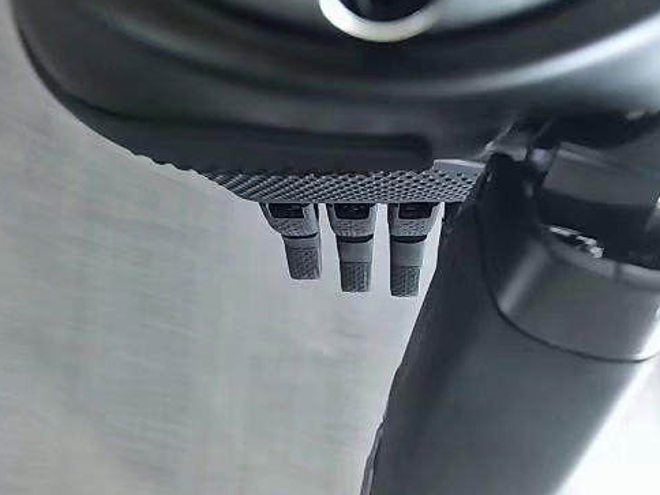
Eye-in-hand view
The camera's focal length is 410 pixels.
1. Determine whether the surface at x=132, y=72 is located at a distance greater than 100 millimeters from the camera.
No
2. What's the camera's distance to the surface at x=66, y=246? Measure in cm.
About 53.3 centimeters
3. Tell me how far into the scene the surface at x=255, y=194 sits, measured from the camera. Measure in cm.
About 10.3 centimeters
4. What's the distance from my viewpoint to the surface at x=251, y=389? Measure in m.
About 0.642 meters
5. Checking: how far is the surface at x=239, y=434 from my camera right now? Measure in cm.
About 62.8 centimeters
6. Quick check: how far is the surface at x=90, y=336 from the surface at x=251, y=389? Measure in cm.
About 22.6 centimeters
